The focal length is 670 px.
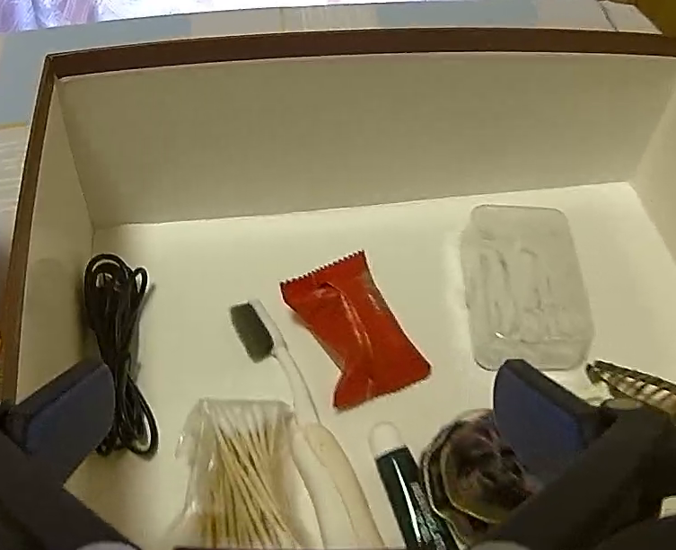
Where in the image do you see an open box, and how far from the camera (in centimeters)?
(366,46), 29.8 centimeters

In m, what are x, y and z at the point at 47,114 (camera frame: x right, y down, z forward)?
(-0.119, -0.064, 0.250)

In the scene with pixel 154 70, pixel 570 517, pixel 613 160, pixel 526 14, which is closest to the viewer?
pixel 570 517

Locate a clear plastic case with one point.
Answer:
(527, 302)

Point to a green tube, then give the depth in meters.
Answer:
[415,494], 0.277 meters

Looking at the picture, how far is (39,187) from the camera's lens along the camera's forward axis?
23.0cm

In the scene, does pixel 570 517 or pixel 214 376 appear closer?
pixel 570 517

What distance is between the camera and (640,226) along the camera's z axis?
39.9 cm

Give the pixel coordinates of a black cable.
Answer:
[118,341]

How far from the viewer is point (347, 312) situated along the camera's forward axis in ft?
1.037

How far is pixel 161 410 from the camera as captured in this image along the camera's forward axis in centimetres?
29.5

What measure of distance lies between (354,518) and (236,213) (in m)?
0.179

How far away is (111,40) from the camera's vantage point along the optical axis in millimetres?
457

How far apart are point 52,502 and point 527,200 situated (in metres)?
0.369

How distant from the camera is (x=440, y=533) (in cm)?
26.6

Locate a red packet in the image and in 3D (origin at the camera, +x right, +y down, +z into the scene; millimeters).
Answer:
(352,341), at (7, 31, 312)

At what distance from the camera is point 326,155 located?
0.345 metres

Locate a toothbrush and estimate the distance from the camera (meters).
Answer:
[327,480], 0.278 meters

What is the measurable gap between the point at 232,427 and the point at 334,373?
0.206 ft

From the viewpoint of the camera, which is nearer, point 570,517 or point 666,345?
point 570,517

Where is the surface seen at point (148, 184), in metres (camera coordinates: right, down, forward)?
(-0.098, -0.046, 0.334)

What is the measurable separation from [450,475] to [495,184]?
0.631 ft

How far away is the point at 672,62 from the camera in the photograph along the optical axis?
13.27 inches
